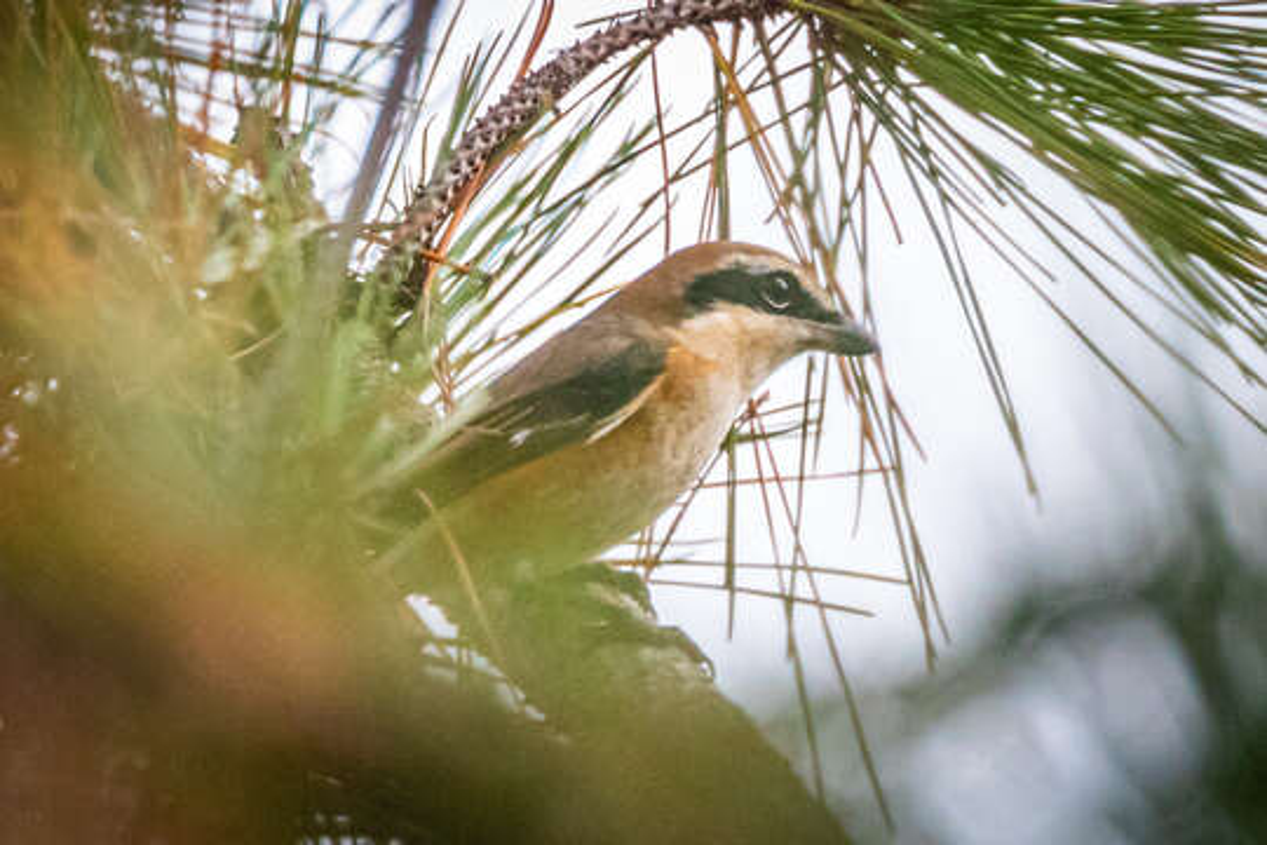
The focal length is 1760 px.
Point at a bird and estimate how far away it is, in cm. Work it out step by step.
Location: (615, 416)
Edges: (395, 576), (808, 271)
Size in pixels = √((808 - 395)² + (576 - 271)²) = 513 px
Actual size ≈ 9.6 cm
Distance from the camera = focal length · actual size / size in pixels = 1760 · 9.6 / 513 = 32.9 cm
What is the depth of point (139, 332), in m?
0.23
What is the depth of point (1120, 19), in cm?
29.4
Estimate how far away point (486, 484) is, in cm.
31.4
